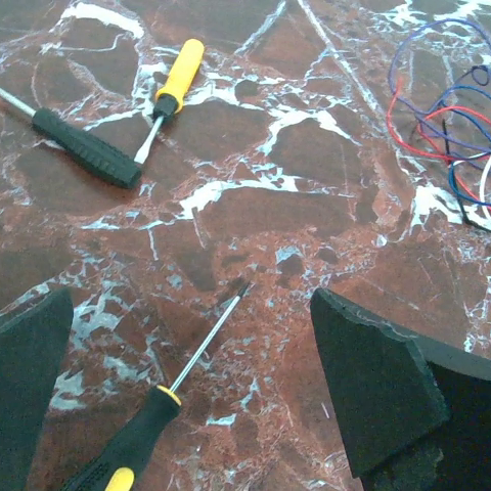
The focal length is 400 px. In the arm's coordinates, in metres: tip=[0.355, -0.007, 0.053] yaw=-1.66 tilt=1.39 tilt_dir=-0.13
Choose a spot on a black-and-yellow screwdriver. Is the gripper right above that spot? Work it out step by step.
Black-and-yellow screwdriver: pixel (140, 435)
Where the gripper would land: (156, 338)
Error right in the picture ≈ -0.006 m
Error up in the picture ≈ -0.045 m
Picture right, in the arm's axes = (cos(yaw), sin(yaw)) = (cos(-1.66), sin(-1.66)) = (-0.089, -0.996)
Picture up, in the arm's axes = (-sin(yaw), cos(yaw)) = (0.996, -0.089)
Move = error right × picture right + error up × picture up = -0.006 × (-0.089, -0.996) + (-0.045) × (0.996, -0.089) = (-0.044, 0.010) m
Goal = tip + move = (0.355, -0.007) + (-0.044, 0.010) = (0.311, 0.003) m
Distance to move = √((-0.044)² + 0.010²) = 0.045 m
Lined up (within 0.02 m)? 0.045 ≥ 0.02, so no
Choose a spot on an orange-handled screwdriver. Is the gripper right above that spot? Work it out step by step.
Orange-handled screwdriver: pixel (176, 77)
Where the gripper would land: (156, 338)
Error right in the picture ≈ 0.005 m
Error up in the picture ≈ 0.179 m
Picture right, in the arm's axes = (cos(yaw), sin(yaw)) = (cos(-1.66), sin(-1.66)) = (-0.089, -0.996)
Picture up, in the arm's axes = (-sin(yaw), cos(yaw)) = (0.996, -0.089)
Move = error right × picture right + error up × picture up = 0.005 × (-0.089, -0.996) + 0.179 × (0.996, -0.089) = (0.178, -0.021) m
Goal = tip + move = (0.355, -0.007) + (0.178, -0.021) = (0.533, -0.028) m
Distance to move = √(0.178² + (-0.021)²) = 0.179 m
Lined up (within 0.02 m)? 0.179 ≥ 0.02, so no
